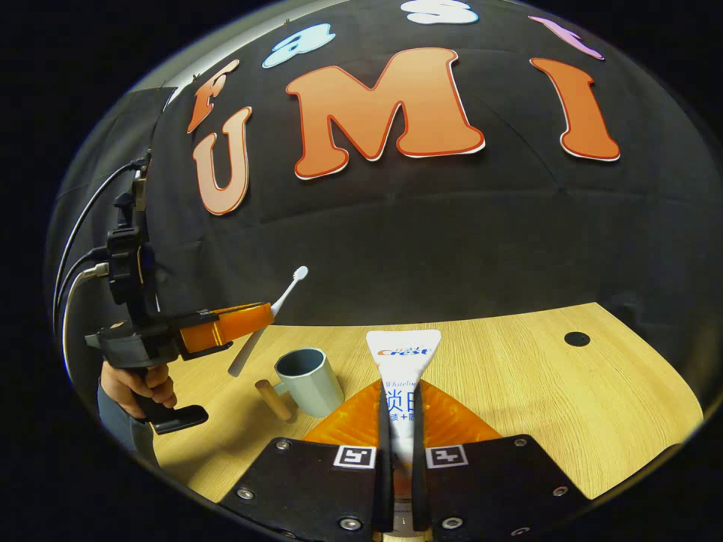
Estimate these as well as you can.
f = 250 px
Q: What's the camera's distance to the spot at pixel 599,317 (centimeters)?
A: 29.8
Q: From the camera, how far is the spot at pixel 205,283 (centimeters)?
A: 59.0
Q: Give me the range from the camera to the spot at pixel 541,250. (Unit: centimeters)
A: 34.7
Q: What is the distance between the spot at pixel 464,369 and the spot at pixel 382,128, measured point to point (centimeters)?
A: 47.4
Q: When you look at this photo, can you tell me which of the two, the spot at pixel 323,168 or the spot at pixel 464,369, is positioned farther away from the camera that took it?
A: spot at pixel 323,168
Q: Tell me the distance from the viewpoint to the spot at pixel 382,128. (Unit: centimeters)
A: 34.8
